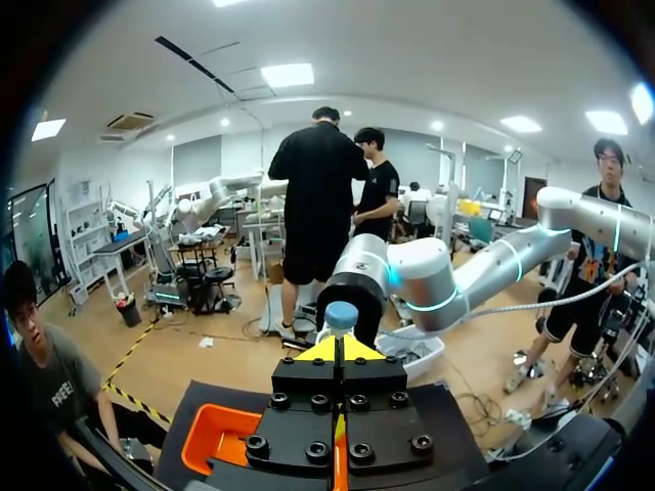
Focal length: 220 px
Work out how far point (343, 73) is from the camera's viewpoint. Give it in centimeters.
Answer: About 195.0 cm.
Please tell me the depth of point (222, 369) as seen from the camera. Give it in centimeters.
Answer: Roughly 128.1 cm.
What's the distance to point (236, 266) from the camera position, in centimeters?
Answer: Maybe 305.6 cm.
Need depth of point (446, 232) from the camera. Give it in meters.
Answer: 1.949 m from the camera.
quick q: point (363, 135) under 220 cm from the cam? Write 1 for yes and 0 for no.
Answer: 1
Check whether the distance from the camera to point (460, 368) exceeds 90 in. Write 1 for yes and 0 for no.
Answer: 0
